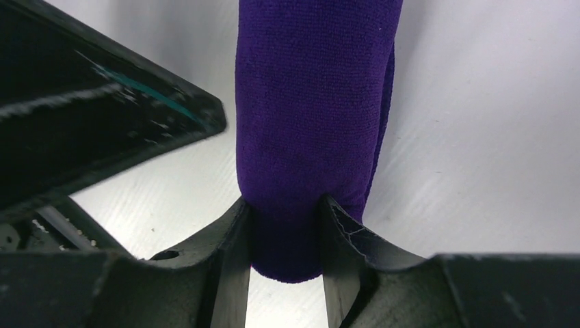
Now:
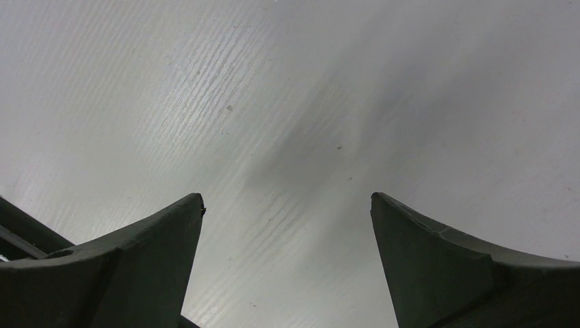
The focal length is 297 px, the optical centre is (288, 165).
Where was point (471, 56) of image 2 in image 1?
out of view
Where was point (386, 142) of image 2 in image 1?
out of view
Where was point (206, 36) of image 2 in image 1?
hidden
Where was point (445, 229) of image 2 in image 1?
on the gripper
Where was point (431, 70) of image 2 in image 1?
out of view
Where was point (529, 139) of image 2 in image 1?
out of view
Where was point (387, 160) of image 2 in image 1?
out of view
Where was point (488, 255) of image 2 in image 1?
on the gripper
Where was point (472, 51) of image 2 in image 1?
out of view
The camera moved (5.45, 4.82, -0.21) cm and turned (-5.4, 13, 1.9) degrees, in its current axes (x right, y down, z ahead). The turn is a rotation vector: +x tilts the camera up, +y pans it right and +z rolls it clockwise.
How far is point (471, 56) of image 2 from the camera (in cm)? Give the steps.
Match in image 1: out of view, so can't triangulate
Depth by eye ≈ 16.0 cm
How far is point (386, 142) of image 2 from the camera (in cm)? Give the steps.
Match in image 1: out of view, so can't triangulate
Depth by eye ≈ 17.6 cm
